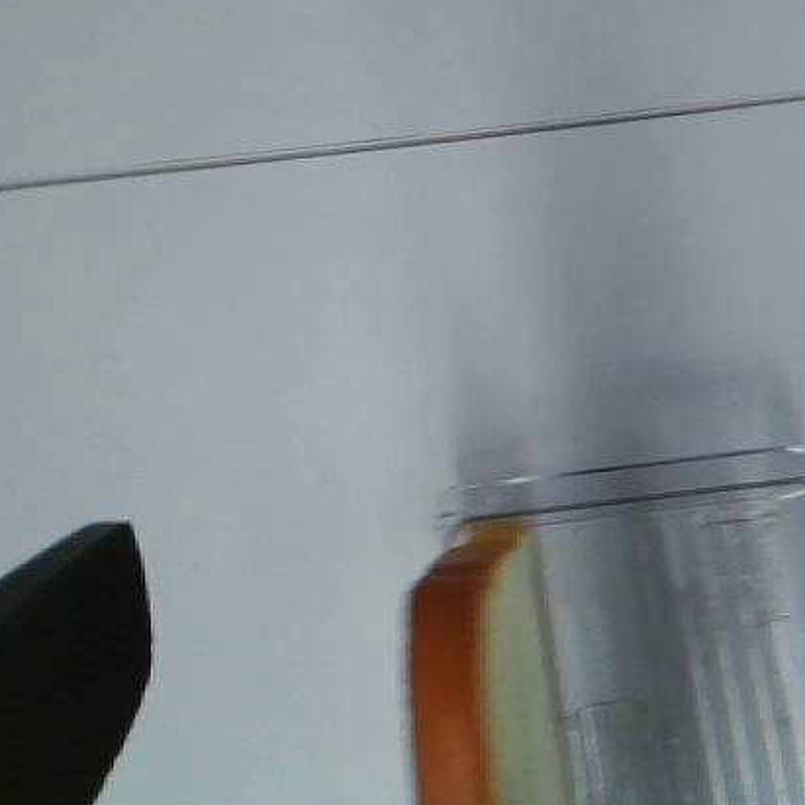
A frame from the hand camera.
**Question:** sideways move needed to align with the slice @ (490, 760)? (in mm) Just the number. Positive means left.
**Answer:** 6

**Question:** Estimate depth: the slice @ (490, 760). (in mm) Just the number.
**Answer:** 246

